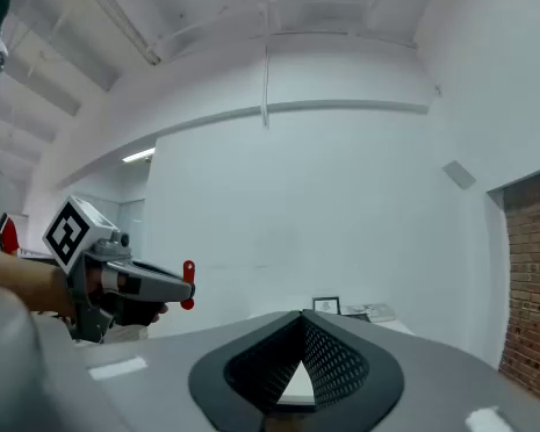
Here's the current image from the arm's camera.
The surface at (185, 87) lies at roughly 57.9 inches from the camera.
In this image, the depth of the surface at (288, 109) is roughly 46.1 inches.
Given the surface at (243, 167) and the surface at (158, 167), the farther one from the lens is the surface at (158, 167).
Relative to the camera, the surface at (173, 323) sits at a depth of 43.5 inches.
